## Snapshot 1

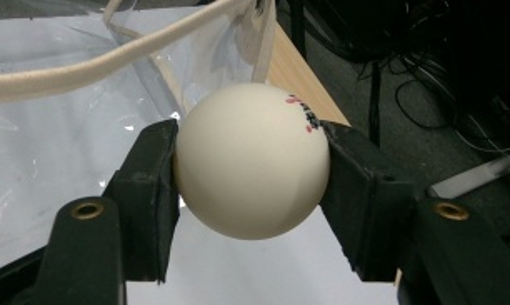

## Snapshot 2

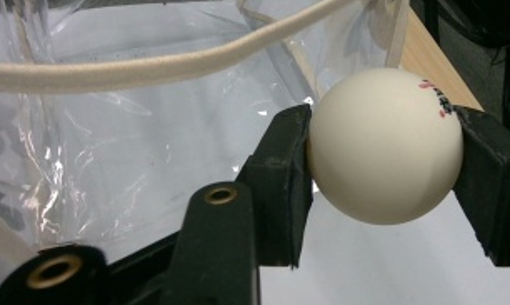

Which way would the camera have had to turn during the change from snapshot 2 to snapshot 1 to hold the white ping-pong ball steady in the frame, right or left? left
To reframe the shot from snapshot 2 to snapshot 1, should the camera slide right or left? right
